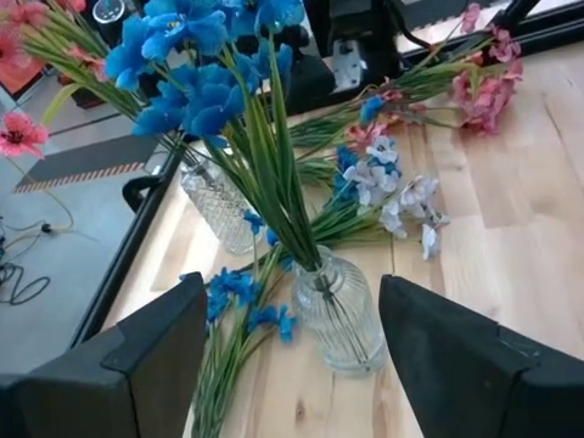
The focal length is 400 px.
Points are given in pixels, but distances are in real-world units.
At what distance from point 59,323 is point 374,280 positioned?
199.2cm

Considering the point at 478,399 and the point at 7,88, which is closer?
the point at 478,399

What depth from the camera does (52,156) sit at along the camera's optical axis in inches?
132.96

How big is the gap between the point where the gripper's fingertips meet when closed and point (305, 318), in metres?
0.198

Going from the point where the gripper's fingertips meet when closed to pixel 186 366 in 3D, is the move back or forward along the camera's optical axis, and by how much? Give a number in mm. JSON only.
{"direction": "back", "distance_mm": 27}

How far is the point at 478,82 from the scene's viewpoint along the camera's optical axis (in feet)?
1.635

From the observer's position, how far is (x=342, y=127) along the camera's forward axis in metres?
0.583

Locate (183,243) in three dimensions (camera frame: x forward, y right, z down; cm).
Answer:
(54.4, -15.4, 3.5)

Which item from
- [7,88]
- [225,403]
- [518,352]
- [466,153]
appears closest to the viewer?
[518,352]

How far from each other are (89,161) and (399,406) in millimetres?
3287

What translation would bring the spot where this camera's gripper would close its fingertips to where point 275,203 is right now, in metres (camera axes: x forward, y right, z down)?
(0.126, -0.011, -0.029)

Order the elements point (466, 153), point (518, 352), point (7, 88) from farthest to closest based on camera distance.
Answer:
point (7, 88), point (466, 153), point (518, 352)

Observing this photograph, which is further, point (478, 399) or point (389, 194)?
point (389, 194)

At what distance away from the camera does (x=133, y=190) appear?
644 millimetres

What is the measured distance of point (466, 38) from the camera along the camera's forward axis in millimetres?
596

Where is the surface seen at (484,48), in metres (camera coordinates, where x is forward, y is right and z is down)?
(0.521, 0.244, -0.217)

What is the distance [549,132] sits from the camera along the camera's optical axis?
1.510 ft

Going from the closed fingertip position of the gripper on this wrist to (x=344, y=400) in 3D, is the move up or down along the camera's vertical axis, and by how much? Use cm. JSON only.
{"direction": "down", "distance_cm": 13.2}

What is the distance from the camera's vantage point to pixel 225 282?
42.0cm

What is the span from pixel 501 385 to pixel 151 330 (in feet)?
0.192

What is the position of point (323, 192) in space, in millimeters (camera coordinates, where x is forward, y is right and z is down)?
(508, 38, -33)

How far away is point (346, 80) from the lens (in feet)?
2.146

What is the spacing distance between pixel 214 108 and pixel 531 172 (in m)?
0.380

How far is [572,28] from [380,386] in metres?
0.530

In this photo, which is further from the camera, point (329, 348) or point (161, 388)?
point (329, 348)

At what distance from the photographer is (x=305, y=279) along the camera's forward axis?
0.929ft

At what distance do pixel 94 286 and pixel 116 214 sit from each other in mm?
561
